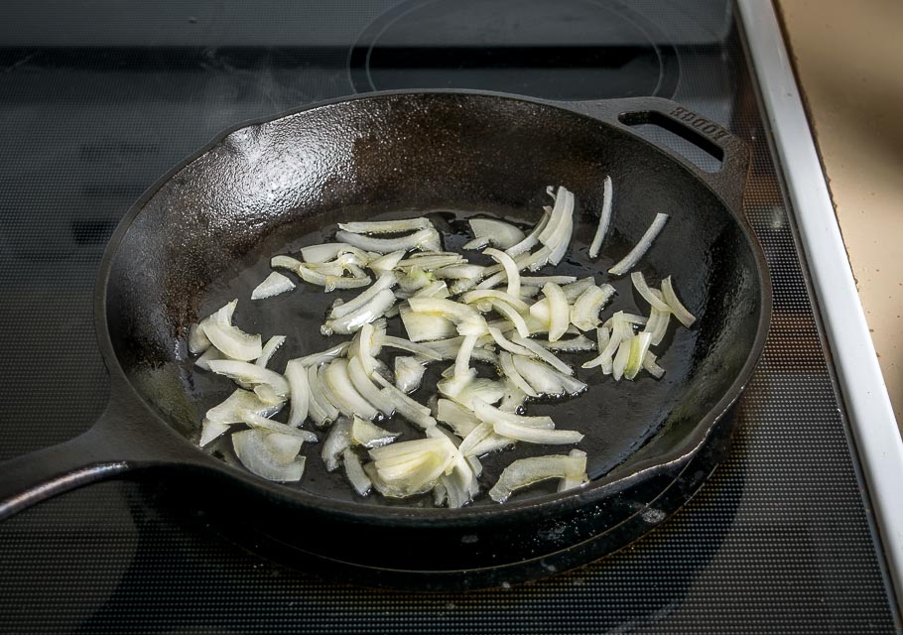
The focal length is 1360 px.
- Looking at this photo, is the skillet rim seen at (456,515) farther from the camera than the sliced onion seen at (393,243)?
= no
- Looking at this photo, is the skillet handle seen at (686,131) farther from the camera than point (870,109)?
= no
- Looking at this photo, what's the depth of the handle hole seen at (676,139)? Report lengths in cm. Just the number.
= 73.8
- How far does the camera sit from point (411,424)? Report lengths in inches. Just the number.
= 23.8
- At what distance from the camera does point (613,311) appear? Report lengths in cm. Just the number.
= 65.8
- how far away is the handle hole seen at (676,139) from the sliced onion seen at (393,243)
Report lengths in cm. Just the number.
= 17.0
